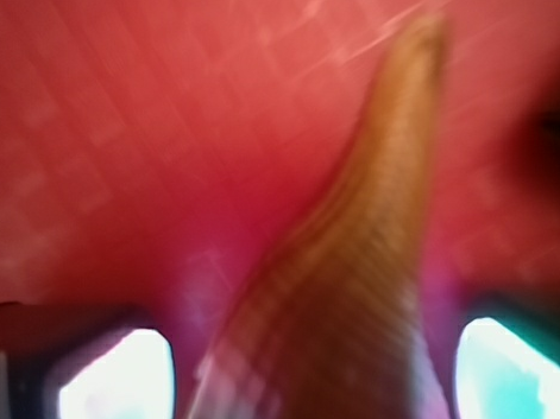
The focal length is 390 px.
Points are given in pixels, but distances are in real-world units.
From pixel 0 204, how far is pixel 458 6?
0.279ft

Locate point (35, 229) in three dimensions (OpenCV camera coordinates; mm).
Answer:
(-43, 4, 69)

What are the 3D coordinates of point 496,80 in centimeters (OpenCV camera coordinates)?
(3.6, -2.2, 6.2)

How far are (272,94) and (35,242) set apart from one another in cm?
4.9

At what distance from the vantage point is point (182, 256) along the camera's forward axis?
7.0 centimetres

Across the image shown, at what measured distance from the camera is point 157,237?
0.227 feet

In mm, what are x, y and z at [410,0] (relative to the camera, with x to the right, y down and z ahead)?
(21, -34, 61)

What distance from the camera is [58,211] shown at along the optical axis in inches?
2.69

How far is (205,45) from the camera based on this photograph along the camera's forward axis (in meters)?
0.063

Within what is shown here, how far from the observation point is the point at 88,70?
0.064m

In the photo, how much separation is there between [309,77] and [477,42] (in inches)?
1.13

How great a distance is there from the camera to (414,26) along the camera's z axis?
0.061 m

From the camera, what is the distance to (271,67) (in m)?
0.064

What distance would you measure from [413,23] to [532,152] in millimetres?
30

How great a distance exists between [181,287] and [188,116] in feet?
0.098

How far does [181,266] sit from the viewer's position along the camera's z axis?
7.0 cm

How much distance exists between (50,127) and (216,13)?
0.034 metres

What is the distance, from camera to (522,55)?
61mm
